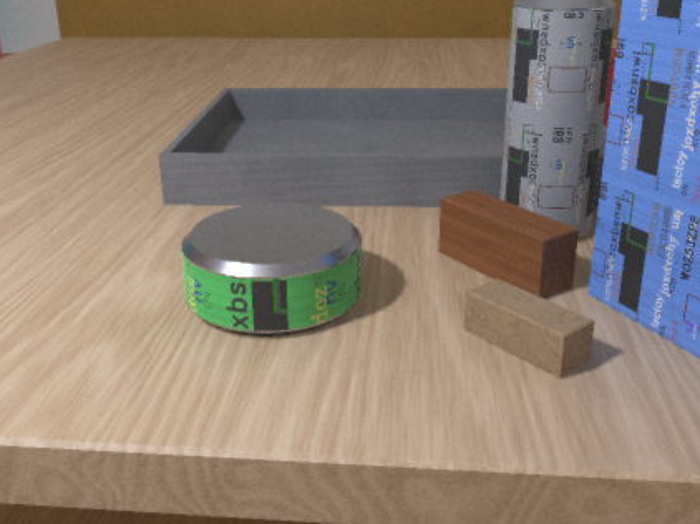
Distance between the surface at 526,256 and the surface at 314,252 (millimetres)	105
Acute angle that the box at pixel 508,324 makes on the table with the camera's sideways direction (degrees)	50
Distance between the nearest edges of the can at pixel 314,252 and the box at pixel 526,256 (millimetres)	58
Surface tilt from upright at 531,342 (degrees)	0
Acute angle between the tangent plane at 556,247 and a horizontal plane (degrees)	90
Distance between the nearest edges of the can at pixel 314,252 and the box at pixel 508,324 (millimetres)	52
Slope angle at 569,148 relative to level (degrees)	90
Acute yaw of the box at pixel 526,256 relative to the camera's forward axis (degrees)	35
